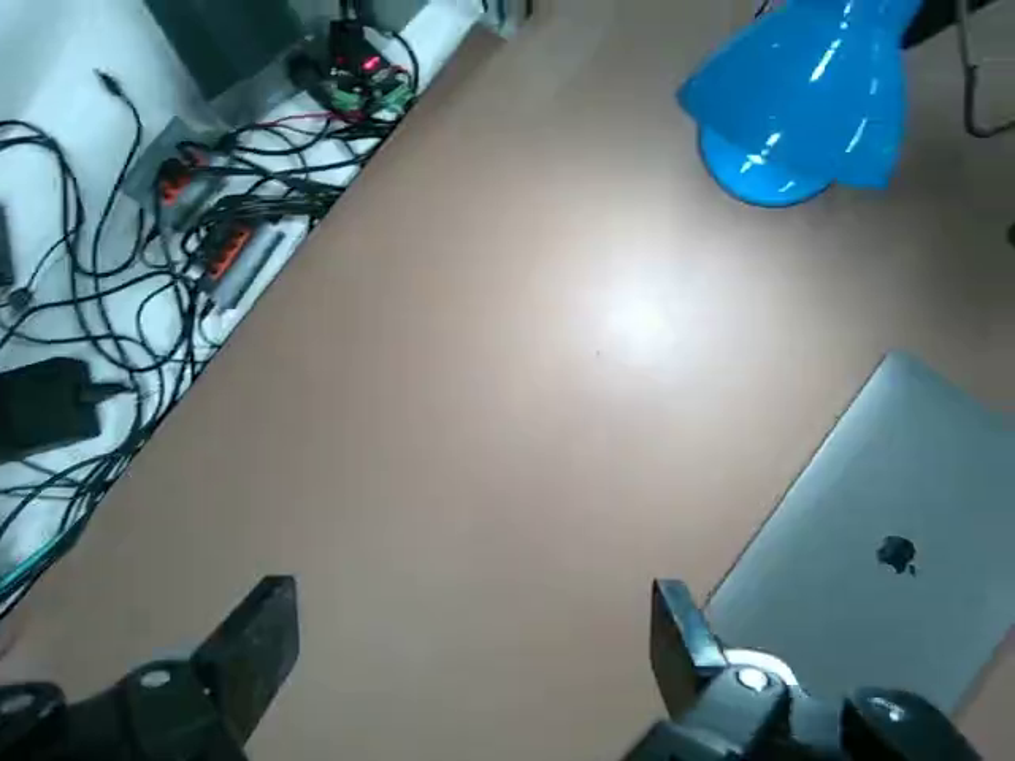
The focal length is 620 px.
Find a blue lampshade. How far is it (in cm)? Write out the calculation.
Pixel: (798, 103)
Edges: (679, 103), (904, 103)
Apparent size = 904 − 679 = 225 px
Actual size ≈ 10.1 cm
Depth = focal length × actual size / apparent size = 620 × 10.1 / 225 = 27.8 cm
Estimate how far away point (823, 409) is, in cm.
55.4
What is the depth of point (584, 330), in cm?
57.9
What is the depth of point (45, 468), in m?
0.61
